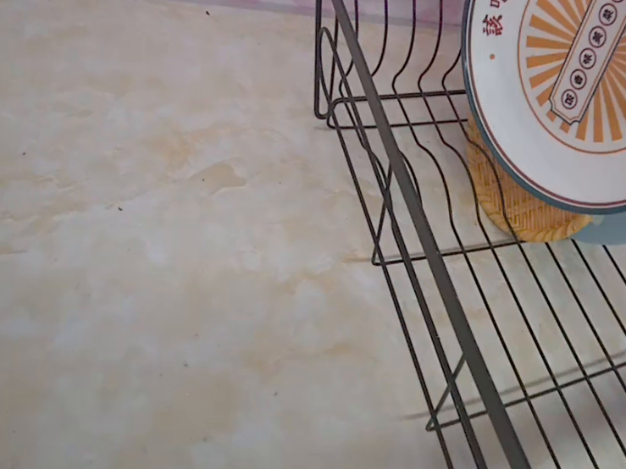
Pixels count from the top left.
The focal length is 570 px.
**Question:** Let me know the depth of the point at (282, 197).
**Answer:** 486 mm.

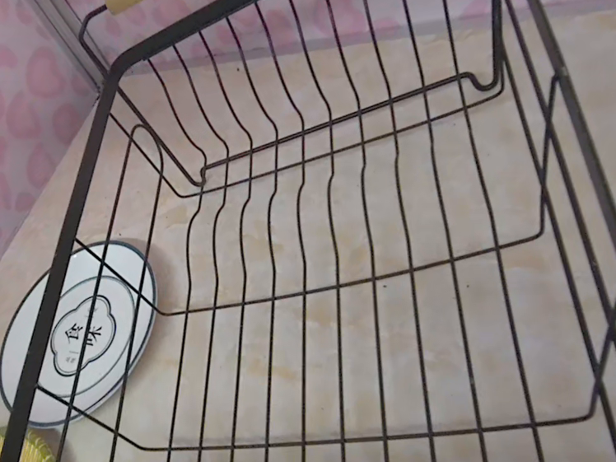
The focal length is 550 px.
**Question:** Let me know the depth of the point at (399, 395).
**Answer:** 402 mm.

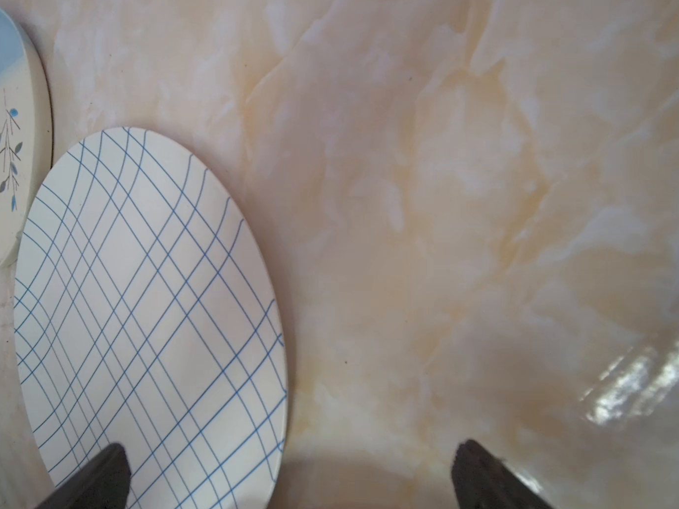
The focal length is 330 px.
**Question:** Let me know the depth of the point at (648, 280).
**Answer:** 111 mm.

